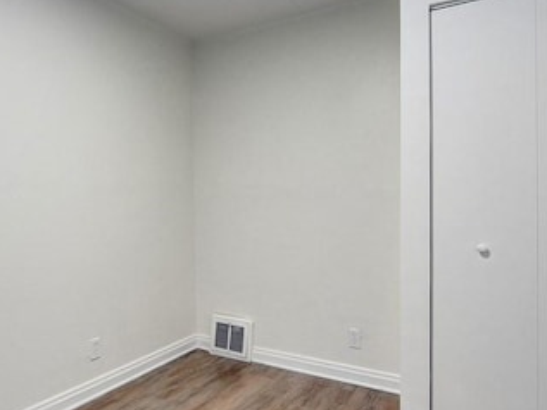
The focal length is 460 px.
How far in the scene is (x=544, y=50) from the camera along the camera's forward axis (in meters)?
2.16

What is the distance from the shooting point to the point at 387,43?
9.96 feet

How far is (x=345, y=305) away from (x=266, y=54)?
1.84 meters

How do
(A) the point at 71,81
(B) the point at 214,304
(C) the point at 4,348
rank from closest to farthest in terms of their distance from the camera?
(C) the point at 4,348 → (A) the point at 71,81 → (B) the point at 214,304

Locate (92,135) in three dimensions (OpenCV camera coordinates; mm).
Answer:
(-1097, -422, 2574)

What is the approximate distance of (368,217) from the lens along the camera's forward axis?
310 centimetres

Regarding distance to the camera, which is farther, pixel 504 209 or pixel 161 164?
pixel 161 164

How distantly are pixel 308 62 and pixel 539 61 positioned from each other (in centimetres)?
143

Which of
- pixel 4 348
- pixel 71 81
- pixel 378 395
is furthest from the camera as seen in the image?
pixel 378 395

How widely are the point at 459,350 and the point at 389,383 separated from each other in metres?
0.88

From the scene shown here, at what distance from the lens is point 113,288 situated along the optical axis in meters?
2.73

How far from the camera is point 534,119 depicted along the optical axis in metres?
2.16

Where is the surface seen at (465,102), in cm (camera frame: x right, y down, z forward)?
(81, -45, 226)

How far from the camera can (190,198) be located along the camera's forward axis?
3.58 m

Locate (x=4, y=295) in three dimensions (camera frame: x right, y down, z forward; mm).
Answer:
(-1324, 448, 2012)

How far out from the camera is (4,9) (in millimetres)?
2033

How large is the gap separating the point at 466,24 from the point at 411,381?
165cm

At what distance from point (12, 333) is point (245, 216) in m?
1.84

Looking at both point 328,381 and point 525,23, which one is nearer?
point 525,23

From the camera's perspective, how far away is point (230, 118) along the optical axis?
349cm

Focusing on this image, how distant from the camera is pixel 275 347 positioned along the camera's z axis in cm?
334

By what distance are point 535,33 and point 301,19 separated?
152 centimetres
